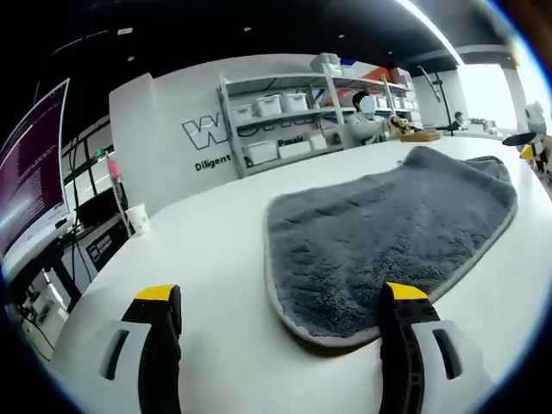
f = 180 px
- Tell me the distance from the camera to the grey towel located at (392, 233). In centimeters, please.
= 16.4
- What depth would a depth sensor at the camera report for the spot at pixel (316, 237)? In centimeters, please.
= 20.1
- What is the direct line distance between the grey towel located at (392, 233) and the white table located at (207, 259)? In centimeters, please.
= 23.1
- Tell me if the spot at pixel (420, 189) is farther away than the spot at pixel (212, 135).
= no
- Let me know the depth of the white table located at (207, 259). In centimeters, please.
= 23.0
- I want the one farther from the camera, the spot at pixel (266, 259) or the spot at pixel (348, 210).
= spot at pixel (348, 210)
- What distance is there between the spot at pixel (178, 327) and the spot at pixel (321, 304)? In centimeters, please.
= 9.3
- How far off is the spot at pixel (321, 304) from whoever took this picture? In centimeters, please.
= 11.2
